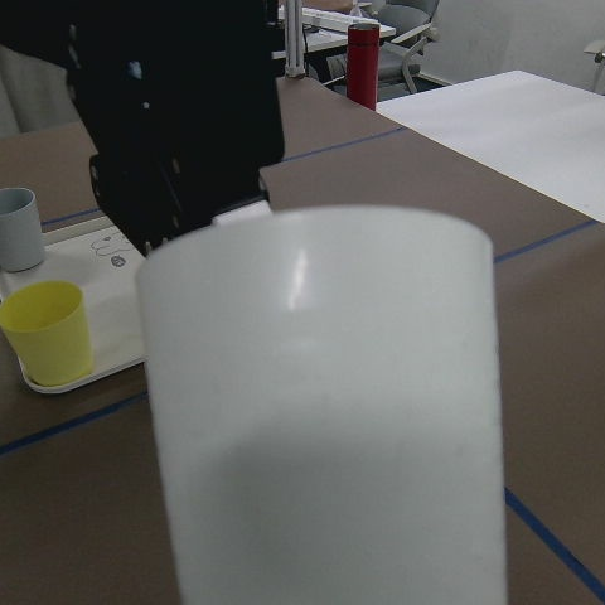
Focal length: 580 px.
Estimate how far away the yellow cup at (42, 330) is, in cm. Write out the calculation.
True span: about 9.7 cm
Opposite edges: (34, 284), (53, 384)
Span in the image = sqrt((53 - 34)^2 + (384 - 284)^2) = 102 px
Distance from the camera = focal length * true span / span in the image = 580 * 9.7 / 102 = 55.2 cm
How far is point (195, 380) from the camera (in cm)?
12.8
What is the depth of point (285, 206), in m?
0.836
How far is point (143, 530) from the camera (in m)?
0.436
